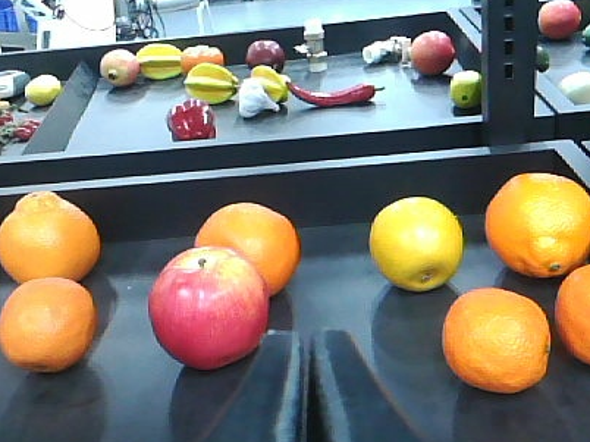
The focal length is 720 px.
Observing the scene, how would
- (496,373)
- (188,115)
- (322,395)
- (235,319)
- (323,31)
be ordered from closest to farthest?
(322,395) → (496,373) → (235,319) → (188,115) → (323,31)

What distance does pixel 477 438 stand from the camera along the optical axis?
0.486m

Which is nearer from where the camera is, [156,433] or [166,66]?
[156,433]

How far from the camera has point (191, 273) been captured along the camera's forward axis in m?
0.572

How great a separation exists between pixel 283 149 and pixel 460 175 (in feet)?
0.737

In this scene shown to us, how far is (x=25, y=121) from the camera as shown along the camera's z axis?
1252mm

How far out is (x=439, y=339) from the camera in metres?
0.594

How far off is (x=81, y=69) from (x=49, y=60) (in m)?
0.106

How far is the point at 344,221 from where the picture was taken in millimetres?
810

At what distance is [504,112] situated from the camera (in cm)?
78.7

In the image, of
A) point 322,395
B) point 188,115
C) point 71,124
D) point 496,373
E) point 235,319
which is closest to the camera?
point 322,395

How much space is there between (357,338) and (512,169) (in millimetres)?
287

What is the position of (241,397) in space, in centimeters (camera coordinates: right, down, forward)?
(-0.7, 2.3, 9.5)

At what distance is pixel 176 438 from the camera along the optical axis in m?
0.522

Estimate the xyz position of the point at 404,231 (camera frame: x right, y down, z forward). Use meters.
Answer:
(0.094, 0.009, 0.630)

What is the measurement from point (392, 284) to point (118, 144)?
2.005 feet

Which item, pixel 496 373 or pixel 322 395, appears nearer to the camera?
pixel 322 395

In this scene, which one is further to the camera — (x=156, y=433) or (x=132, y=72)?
(x=132, y=72)

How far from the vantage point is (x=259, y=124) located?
117.0 cm

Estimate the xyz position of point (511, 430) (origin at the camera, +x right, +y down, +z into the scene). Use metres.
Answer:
(0.143, 0.139, 0.489)

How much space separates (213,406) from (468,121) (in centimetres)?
49.5

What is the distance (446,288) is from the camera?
26.25 inches

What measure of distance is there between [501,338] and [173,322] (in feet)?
0.783
